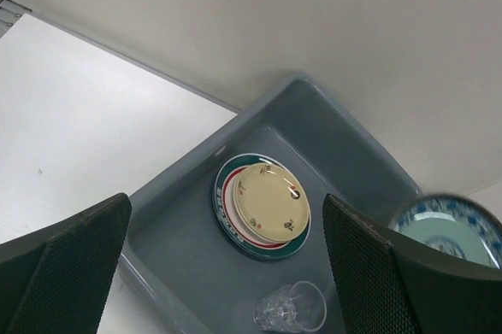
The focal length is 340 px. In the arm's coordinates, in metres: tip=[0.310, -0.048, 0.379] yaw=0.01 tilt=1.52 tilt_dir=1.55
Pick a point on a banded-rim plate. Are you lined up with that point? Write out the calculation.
Banded-rim plate: at (221, 198)
Where the gripper would land, going straight down: (87, 327)
Error right in the picture ≈ 0.156 m
Error up in the picture ≈ 0.209 m
Picture right, in the arm's axes = (cos(yaw), sin(yaw)) = (cos(0.01), sin(0.01)) = (1.000, 0.010)
Picture up, in the arm's axes = (-sin(yaw), cos(yaw)) = (-0.010, 1.000)
Move = error right * picture right + error up * picture up = 0.156 * (1.000, 0.010) + 0.209 * (-0.010, 1.000) = (0.154, 0.211) m
New position = tip + move = (0.310, -0.048) + (0.154, 0.211) = (0.464, 0.163) m
Length of the move = sqrt(0.154^2 + 0.211^2) = 0.261 m
Lined up (within 0.02 m)? 0.261 >= 0.02, so no
